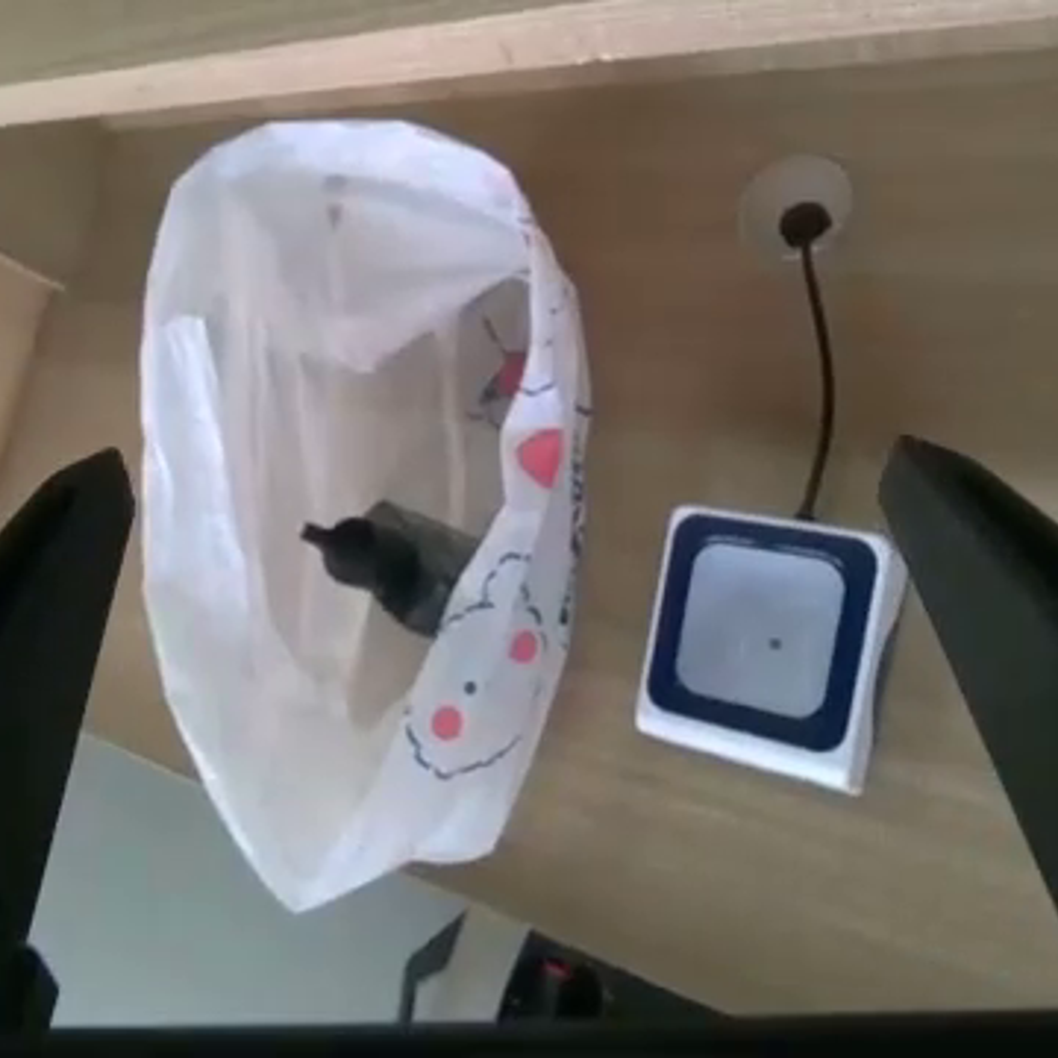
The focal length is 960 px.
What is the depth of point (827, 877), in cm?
42.5
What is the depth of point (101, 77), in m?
0.38
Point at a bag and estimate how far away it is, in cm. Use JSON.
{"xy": [360, 312], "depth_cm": 53.1}
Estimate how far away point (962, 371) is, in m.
0.44
